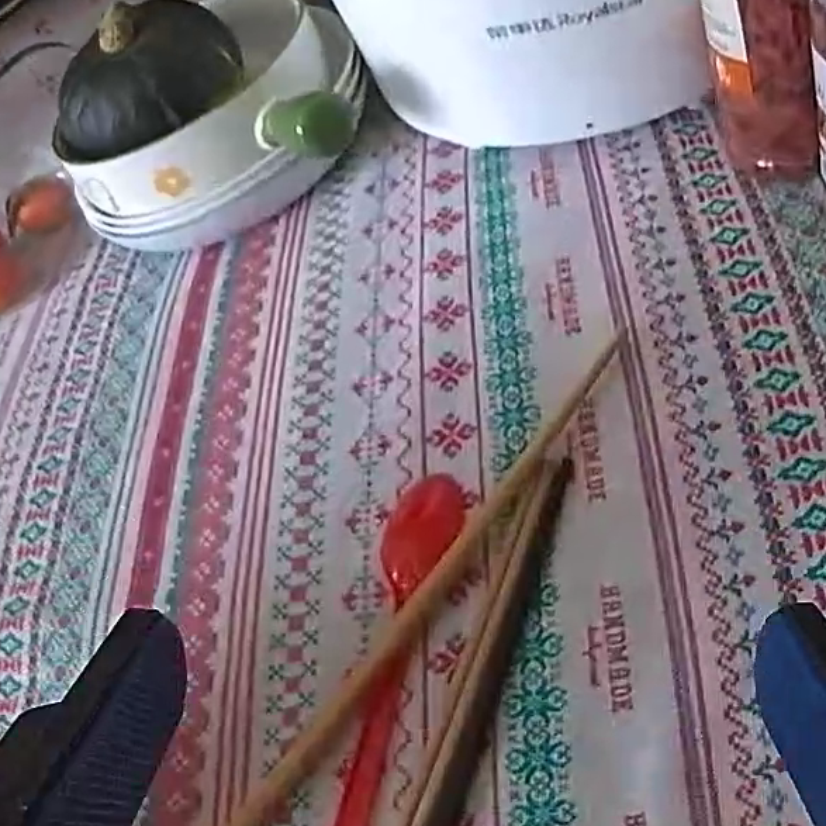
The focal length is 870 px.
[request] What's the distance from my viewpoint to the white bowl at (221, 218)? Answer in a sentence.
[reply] The depth at the white bowl at (221, 218) is 15.7in.
